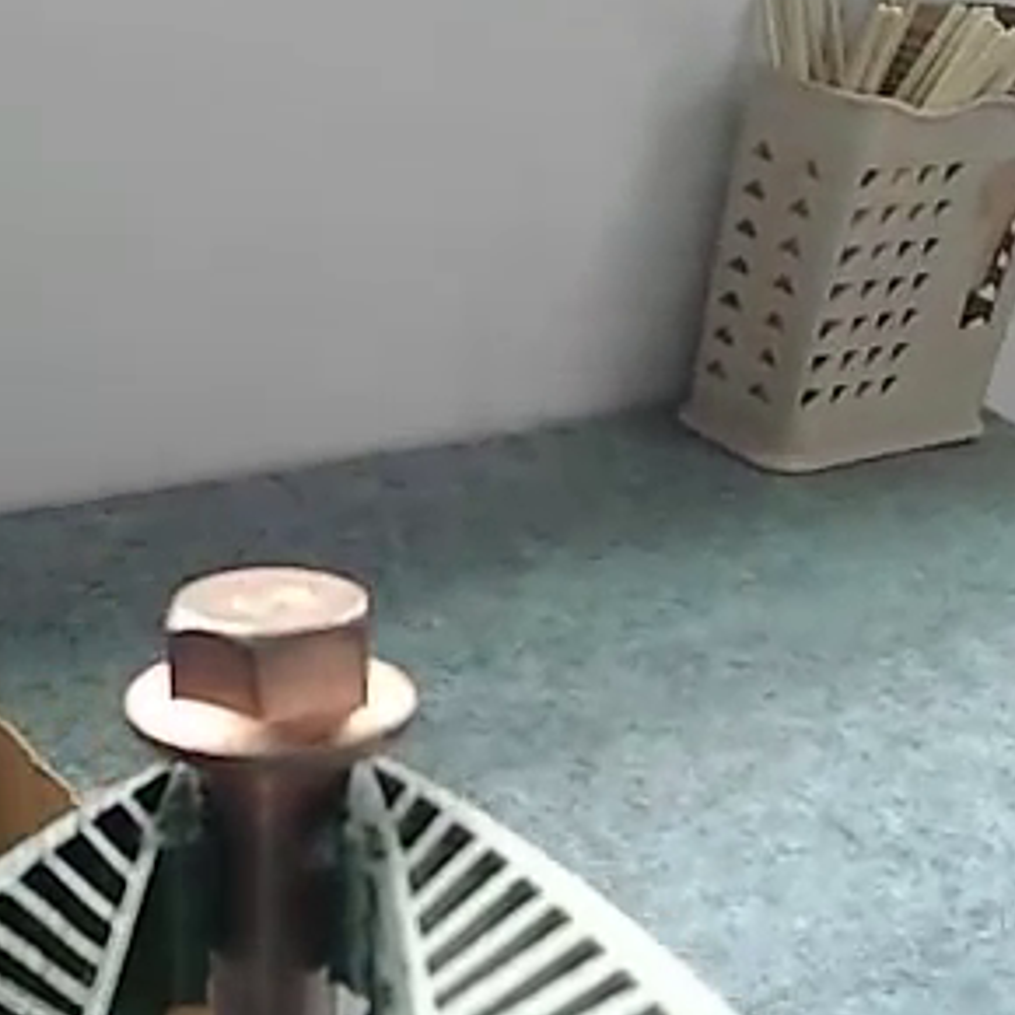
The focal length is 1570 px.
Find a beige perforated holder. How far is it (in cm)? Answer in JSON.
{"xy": [876, 229], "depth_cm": 63.7}
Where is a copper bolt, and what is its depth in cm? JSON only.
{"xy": [271, 694], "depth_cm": 11.0}
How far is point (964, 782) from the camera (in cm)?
48.6
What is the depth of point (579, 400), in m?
0.70
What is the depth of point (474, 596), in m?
0.55
